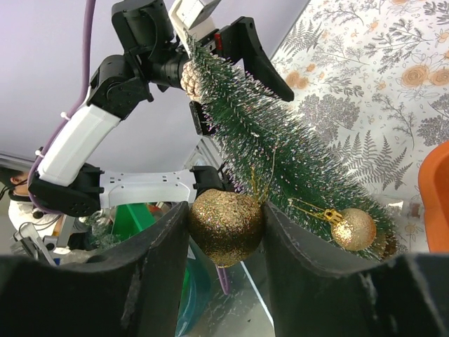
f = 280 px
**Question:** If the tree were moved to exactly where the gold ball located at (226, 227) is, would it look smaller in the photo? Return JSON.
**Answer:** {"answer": "no"}

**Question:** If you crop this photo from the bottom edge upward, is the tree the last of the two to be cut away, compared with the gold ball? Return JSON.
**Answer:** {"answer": "yes"}

